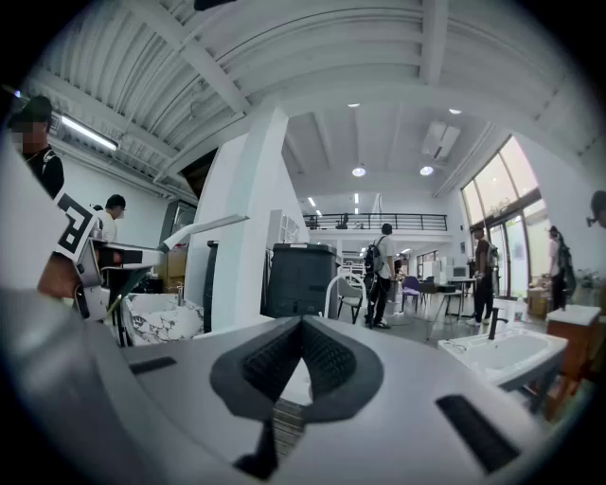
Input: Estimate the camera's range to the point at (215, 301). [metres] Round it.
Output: 0.8 meters.
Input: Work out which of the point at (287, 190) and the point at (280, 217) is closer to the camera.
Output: The point at (280, 217).
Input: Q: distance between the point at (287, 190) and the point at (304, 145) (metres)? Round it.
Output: 3.3 meters.
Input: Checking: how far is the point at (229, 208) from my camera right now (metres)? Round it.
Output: 0.8 meters.
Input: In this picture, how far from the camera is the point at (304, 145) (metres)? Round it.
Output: 5.1 meters.
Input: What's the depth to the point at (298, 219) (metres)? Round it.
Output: 3.8 meters.
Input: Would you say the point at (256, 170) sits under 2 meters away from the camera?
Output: Yes.
